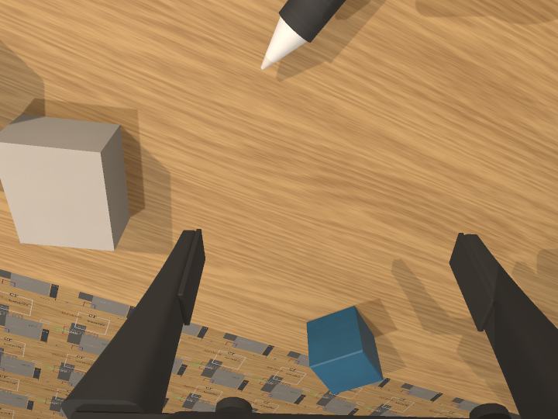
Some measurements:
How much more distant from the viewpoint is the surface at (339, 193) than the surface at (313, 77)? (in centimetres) ~3.8 centimetres
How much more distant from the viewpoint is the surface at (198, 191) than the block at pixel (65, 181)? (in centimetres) ~3.8 centimetres
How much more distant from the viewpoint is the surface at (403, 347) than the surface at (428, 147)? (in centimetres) ~9.8 centimetres
